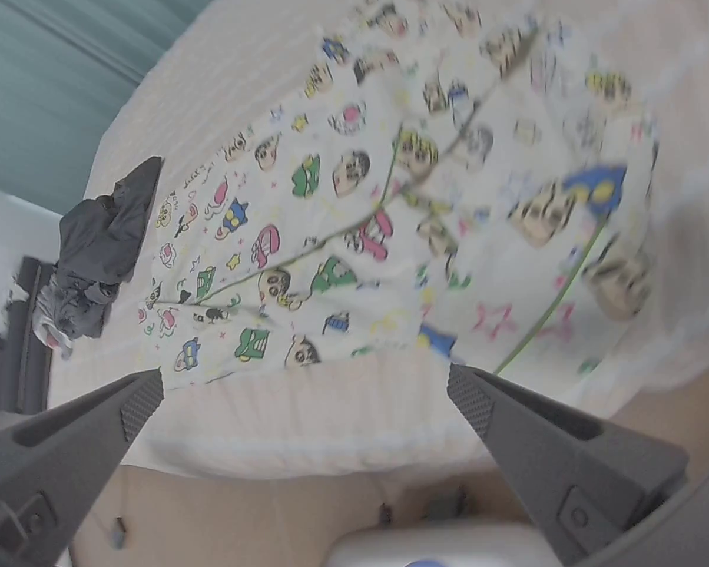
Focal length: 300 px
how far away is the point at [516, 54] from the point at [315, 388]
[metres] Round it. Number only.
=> 0.33
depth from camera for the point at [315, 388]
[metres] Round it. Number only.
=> 0.26
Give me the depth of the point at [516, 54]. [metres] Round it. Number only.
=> 0.20
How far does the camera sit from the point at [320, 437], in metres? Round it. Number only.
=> 0.25
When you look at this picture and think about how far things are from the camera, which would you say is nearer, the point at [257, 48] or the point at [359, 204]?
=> point at [359, 204]
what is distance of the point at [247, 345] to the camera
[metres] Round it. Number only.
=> 0.29
